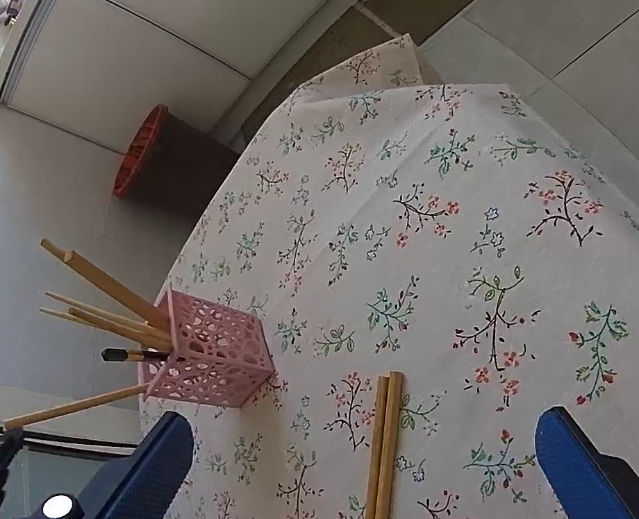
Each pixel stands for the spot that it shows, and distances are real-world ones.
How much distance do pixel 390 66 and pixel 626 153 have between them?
316 millimetres

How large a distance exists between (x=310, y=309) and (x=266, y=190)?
0.166 metres

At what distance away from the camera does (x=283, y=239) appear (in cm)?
42.3

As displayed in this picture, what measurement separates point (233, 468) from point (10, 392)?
0.380 metres

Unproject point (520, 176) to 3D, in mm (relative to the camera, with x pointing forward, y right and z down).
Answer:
(247, 126, -55)

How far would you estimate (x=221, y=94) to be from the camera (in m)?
1.141

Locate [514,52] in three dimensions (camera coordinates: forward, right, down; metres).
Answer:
(0.604, 0.313, -0.357)

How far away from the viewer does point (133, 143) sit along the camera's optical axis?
1.103 metres

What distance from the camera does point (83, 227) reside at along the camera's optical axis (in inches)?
36.15

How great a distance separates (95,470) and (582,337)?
62.5 cm

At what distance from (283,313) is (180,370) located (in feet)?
0.350

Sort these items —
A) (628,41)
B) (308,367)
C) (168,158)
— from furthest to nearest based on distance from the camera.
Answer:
(168,158) > (628,41) > (308,367)

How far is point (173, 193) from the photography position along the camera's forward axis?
3.314 ft

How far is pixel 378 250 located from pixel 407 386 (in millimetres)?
107

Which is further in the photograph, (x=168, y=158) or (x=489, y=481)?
(x=168, y=158)

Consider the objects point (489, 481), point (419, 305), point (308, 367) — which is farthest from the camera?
point (308, 367)

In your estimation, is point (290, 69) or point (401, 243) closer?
point (401, 243)

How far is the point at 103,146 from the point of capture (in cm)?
113.9

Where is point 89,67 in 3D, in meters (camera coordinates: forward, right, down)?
(0.947, -0.623, -0.521)

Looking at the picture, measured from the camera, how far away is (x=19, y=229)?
774 mm

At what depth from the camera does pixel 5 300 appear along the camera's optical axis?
0.663 meters

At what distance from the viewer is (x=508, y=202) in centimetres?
25.0

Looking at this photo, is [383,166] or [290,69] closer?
[383,166]
